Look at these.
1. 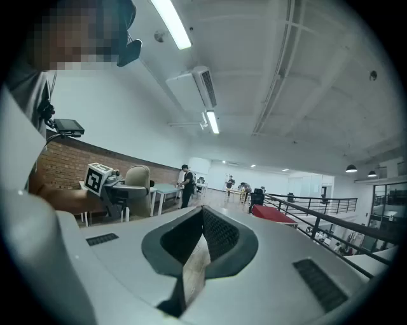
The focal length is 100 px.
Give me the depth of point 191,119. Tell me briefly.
11.0 feet or so.
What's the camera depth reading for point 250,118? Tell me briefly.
Close to 9.7 feet.
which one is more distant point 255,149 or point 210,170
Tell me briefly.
That's point 210,170.
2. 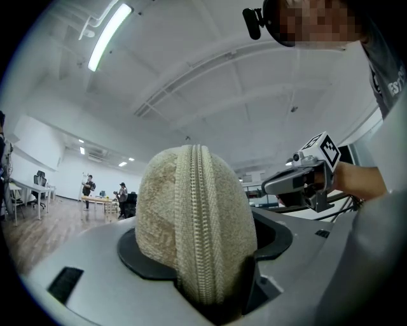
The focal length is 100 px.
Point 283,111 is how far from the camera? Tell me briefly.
I'd estimate 8.7 feet.
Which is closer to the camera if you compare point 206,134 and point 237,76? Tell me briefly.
Point 237,76 is closer.
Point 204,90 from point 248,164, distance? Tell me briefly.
Roughly 19.0 feet in a straight line.
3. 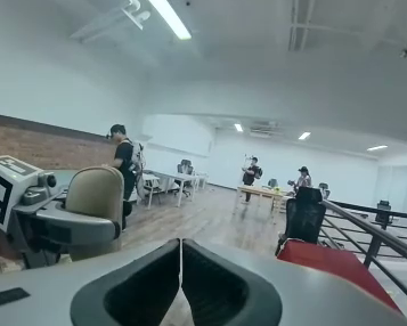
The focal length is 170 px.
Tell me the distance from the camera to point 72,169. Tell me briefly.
Around 7.8 feet.
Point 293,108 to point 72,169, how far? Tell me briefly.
approx 12.5 feet
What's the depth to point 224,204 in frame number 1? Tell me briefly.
It's about 16.0 feet away.
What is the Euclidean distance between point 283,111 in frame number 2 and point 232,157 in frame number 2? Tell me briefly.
12.9 feet or so.
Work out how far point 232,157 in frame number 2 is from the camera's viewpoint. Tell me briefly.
About 20.1 feet from the camera.
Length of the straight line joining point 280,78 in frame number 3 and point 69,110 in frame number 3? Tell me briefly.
11.3 feet
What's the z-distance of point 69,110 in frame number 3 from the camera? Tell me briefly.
Roughly 6.8 feet from the viewpoint.
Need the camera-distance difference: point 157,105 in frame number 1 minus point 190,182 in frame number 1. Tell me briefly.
Estimated -2.6 feet.
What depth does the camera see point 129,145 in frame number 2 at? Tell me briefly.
About 7.3 feet from the camera.
